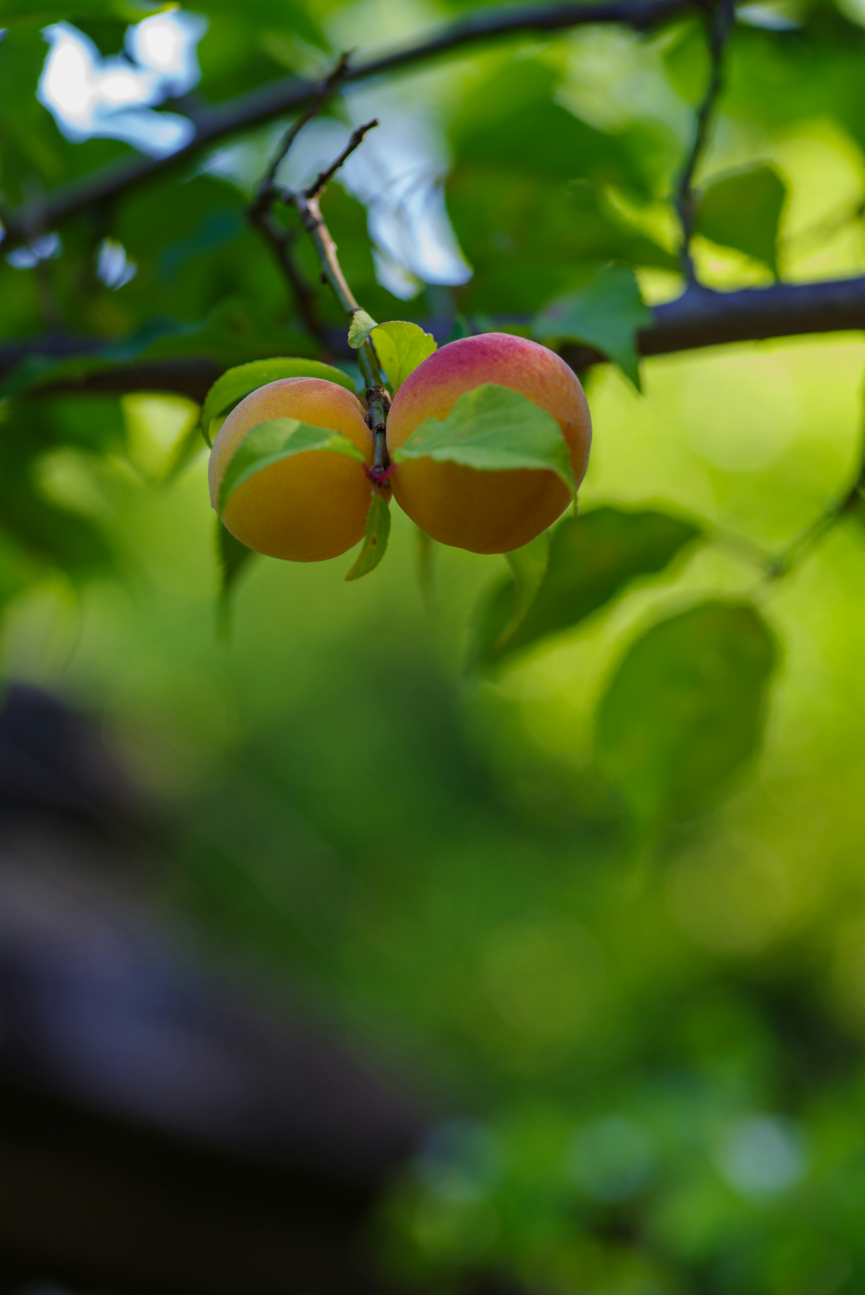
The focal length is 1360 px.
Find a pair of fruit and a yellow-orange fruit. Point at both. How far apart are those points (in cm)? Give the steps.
Pair of fruit: at (420, 486), depth ≈ 26.4 cm
Yellow-orange fruit: at (471, 488), depth ≈ 26.2 cm
Difference in the image plane ≈ 1.0 cm
Depth difference = 26.4 − 26.2 = 0.2 cm
Distance = √(difference in the image plane² + depth difference²) = √(1.0² + 0.2²) = 1.0 cm
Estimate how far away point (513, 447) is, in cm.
25.0
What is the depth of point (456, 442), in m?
0.252
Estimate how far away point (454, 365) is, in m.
0.267
